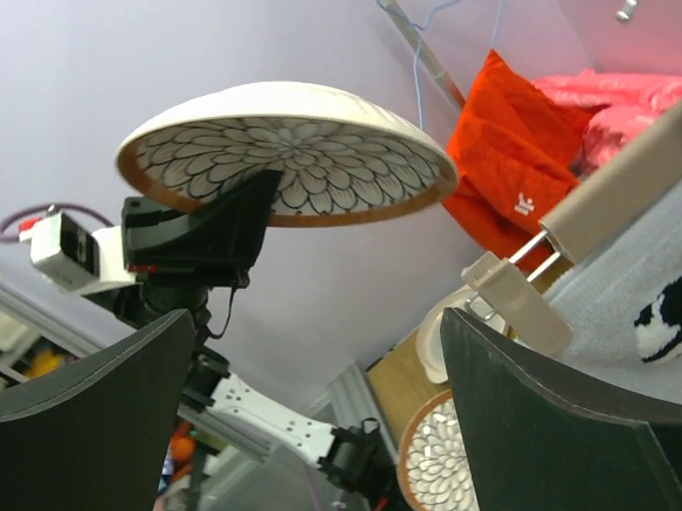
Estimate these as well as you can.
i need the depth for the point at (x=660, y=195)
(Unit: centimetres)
21.4

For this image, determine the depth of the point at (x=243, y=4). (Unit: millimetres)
703

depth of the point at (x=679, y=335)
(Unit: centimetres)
26.8

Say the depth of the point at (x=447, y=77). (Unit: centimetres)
73.1

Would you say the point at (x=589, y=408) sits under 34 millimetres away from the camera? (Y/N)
N

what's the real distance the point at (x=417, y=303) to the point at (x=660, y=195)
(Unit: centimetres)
79.3

